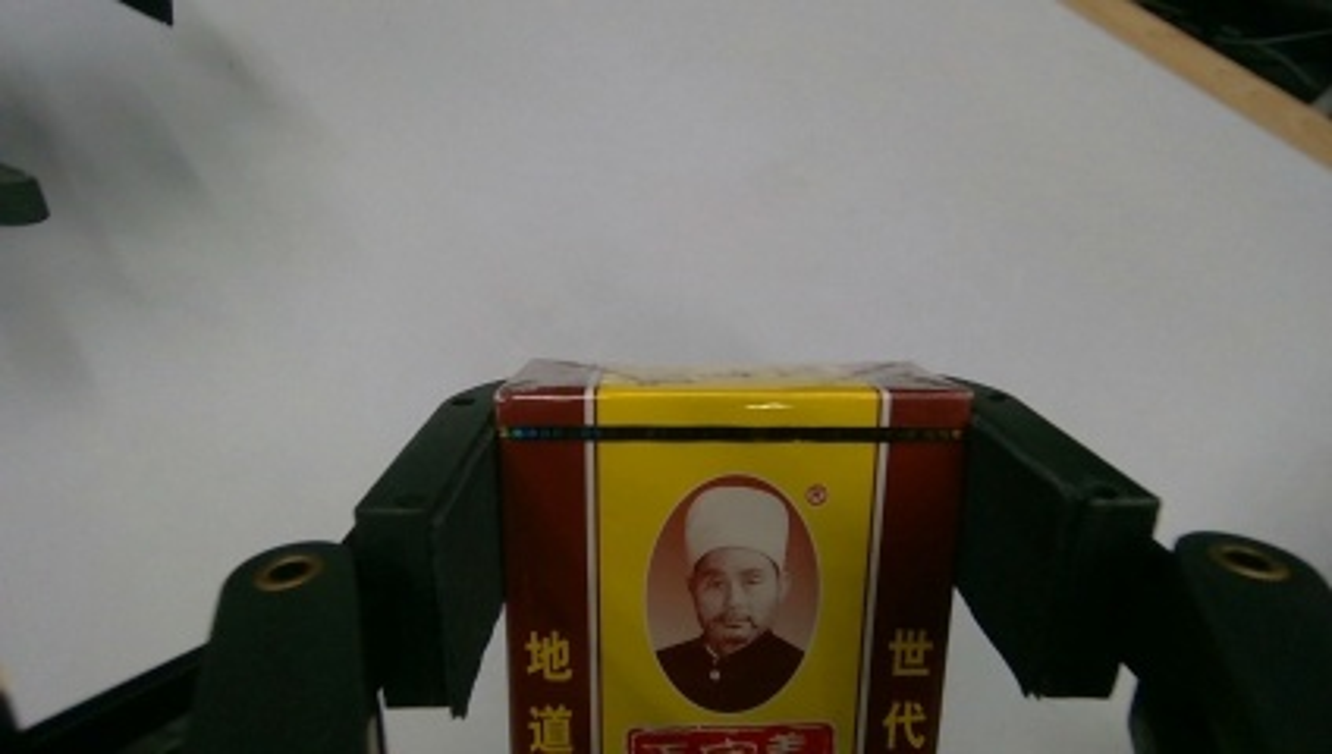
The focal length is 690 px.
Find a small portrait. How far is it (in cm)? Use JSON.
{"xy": [733, 585], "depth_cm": 7.7}
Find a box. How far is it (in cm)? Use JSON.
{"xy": [733, 497], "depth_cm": 7.5}
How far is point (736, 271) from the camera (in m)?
0.257
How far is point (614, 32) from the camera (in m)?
0.319
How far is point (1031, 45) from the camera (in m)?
0.336
